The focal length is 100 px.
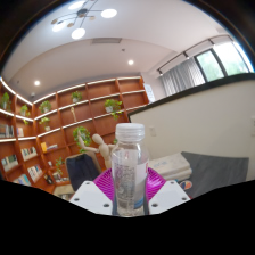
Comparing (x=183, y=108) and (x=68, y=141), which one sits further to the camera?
(x=68, y=141)

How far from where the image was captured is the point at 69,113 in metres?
2.111

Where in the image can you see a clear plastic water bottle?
(130, 165)

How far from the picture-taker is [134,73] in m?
2.678

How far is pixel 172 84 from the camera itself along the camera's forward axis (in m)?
2.492

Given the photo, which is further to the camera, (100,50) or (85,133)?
(85,133)

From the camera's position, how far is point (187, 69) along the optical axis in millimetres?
1844

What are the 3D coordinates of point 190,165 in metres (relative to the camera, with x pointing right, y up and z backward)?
(0.359, -0.222, -0.455)

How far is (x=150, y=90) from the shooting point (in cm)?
94.7

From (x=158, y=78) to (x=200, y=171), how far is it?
10.355 ft

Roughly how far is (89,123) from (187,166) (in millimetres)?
2233

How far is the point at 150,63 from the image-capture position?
7.305ft

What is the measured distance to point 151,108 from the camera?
34.53 inches

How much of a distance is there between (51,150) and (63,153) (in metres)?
0.323

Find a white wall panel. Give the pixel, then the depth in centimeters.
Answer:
(194,125), 52.6 centimeters

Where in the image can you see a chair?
[82, 169]

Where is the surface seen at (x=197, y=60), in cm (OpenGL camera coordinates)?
(164.5, 156.6, -146.6)

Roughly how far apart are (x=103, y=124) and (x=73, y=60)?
1.617 meters

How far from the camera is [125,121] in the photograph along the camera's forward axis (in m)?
2.518

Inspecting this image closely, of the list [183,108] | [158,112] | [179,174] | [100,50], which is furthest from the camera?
[100,50]
